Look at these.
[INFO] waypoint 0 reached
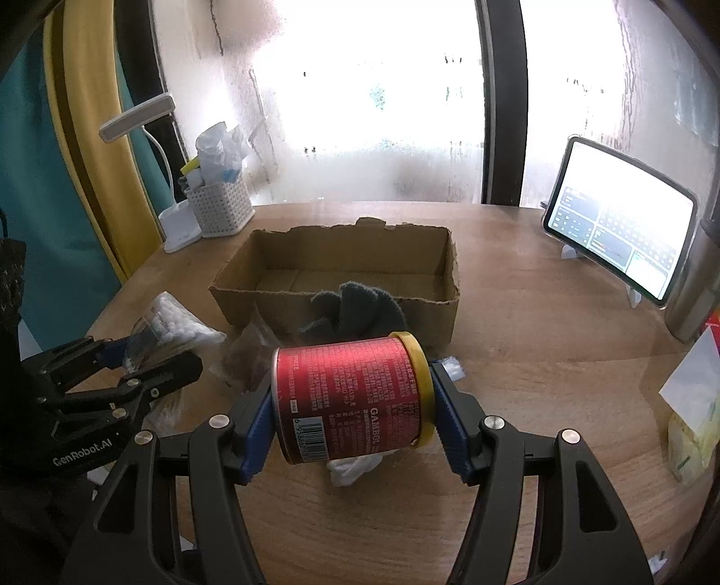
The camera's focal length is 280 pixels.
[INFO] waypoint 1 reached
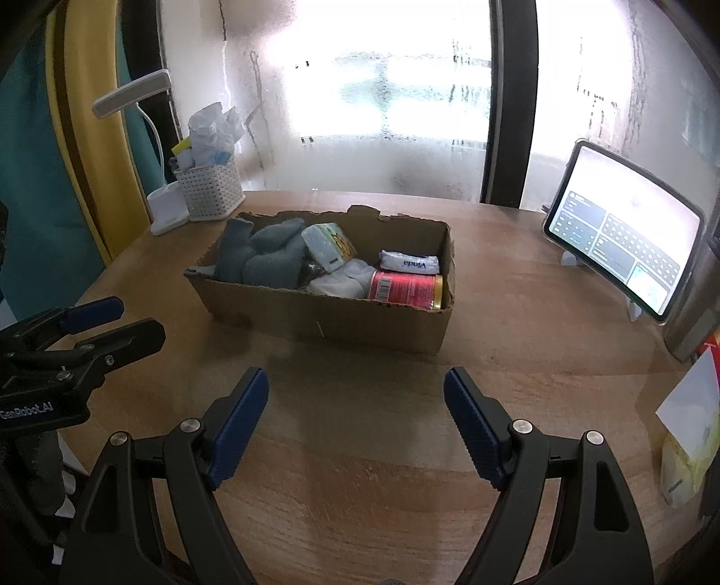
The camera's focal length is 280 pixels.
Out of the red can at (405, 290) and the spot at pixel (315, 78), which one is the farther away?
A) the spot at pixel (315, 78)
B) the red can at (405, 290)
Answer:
A) the spot at pixel (315, 78)
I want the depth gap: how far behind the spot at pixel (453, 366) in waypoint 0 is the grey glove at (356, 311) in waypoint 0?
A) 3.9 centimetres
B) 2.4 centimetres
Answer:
A) 3.9 centimetres
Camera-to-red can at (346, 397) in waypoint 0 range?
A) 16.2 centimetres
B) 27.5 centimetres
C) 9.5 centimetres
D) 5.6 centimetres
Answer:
C) 9.5 centimetres
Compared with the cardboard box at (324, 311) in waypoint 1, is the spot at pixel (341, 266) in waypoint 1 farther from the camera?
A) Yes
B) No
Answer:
A) Yes
